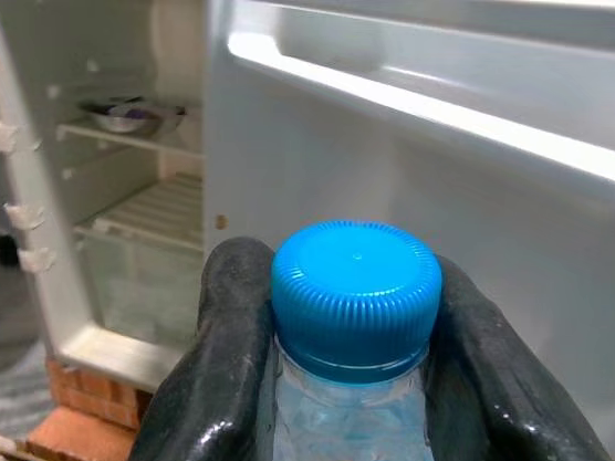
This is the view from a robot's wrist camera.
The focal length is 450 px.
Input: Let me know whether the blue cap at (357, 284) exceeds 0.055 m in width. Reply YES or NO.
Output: NO
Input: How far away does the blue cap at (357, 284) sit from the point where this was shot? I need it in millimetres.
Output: 69 mm or so.
